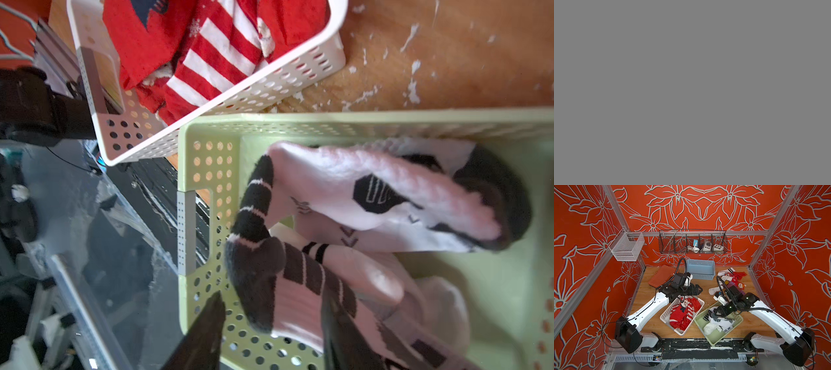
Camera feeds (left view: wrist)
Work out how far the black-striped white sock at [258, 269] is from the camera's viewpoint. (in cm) Close to 10.8 centimetres.
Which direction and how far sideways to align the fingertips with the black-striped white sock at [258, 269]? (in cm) Estimate: 0.8 centimetres to the left.
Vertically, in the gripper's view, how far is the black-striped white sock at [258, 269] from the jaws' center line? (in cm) Jog 0.2 centimetres up.
